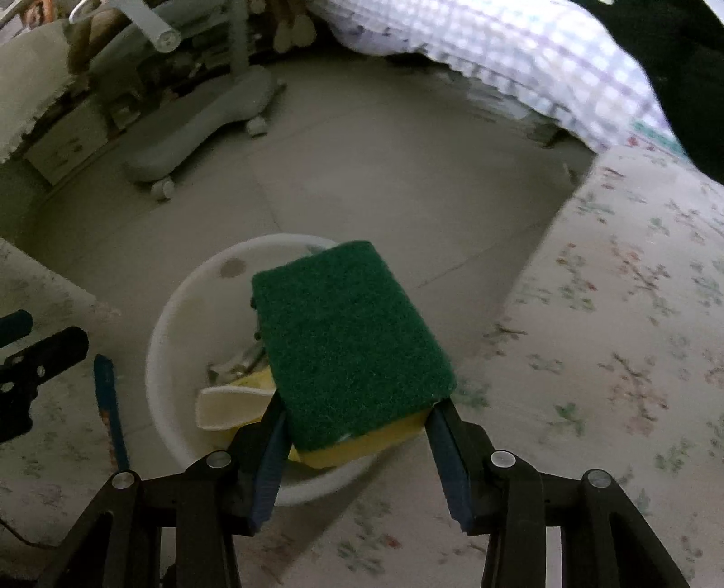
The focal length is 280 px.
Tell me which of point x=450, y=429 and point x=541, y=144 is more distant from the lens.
point x=541, y=144

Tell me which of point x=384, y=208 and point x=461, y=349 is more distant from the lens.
point x=384, y=208

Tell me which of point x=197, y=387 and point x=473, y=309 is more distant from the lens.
point x=473, y=309

